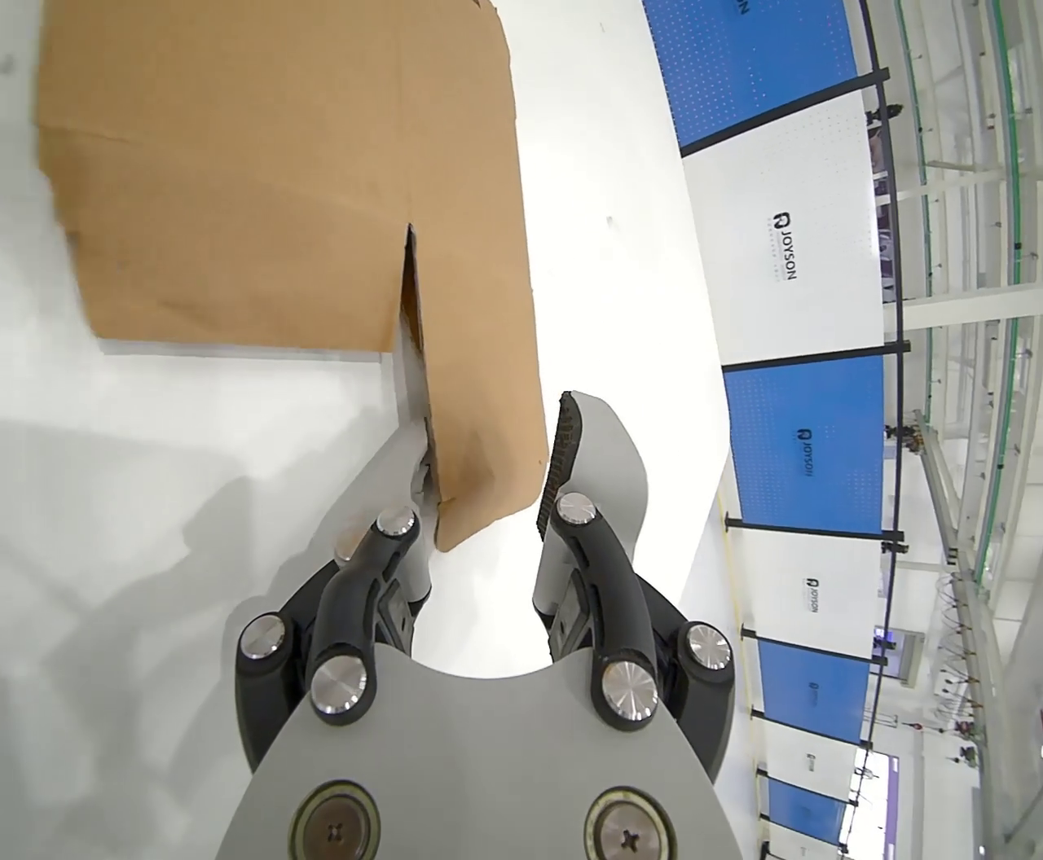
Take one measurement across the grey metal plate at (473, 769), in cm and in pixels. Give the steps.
Actual size ≈ 5.8 cm
Edges: (268, 752), (692, 752)
Apparent size = 692 − 268 = 424 px
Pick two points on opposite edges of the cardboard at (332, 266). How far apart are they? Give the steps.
Actual size ≈ 14.4 cm
Edges: (82, 291), (525, 247)
Apparent size = √((525 − 82)² + (291 − 247)²) = 445 px
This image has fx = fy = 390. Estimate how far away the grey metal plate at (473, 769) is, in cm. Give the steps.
Depth = focal length × actual size / apparent size = 390 × 5.8 / 424 = 5.3 cm
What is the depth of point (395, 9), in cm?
12.2
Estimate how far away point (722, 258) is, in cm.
241.9
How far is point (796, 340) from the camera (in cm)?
240.0
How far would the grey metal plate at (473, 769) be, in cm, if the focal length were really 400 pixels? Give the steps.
Depth = focal length × actual size / apparent size = 400 × 5.8 / 424 = 5.5 cm
